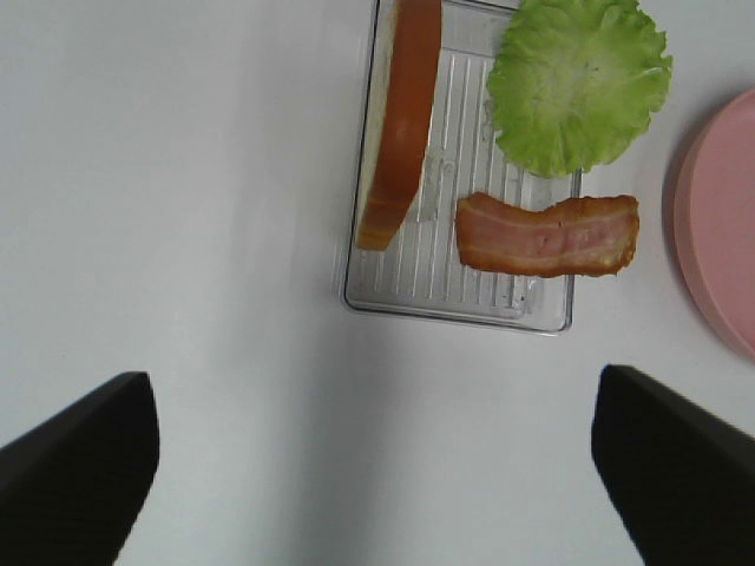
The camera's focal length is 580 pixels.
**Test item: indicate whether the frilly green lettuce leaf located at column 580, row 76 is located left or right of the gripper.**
Going by the photo, right.

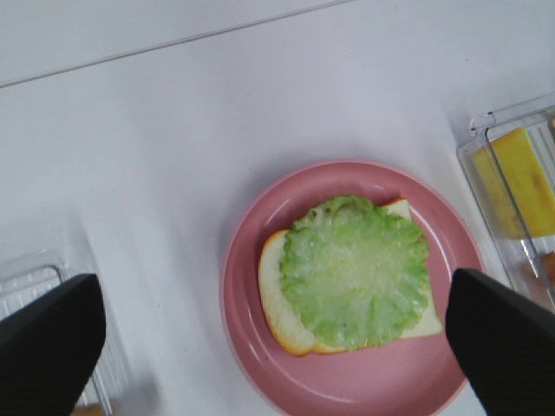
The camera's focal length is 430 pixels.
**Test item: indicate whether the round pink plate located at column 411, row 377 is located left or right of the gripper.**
Going by the photo, right.

